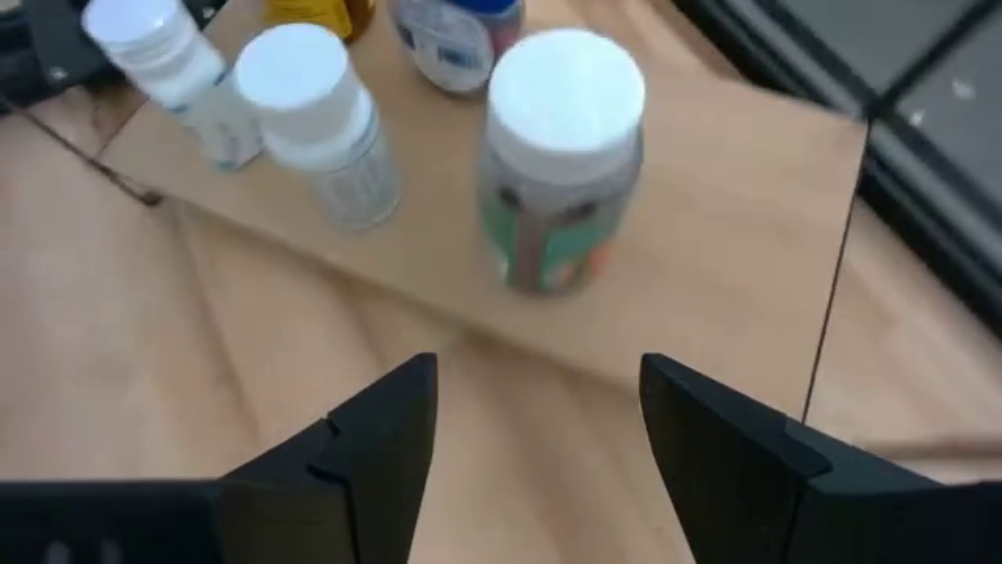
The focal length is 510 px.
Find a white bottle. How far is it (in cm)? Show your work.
Location: (144, 30)
Endpoints: (154, 98), (209, 42)
Apparent size = √((209 − 154)² + (98 − 42)²) = 78 px
Real size ≈ 3.6 cm
Distance from the camera = focal length × real size / apparent size = 510 × 3.6 / 78 = 23.5 cm
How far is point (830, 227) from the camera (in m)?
0.27
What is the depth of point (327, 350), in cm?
29.6
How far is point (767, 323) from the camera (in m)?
0.25
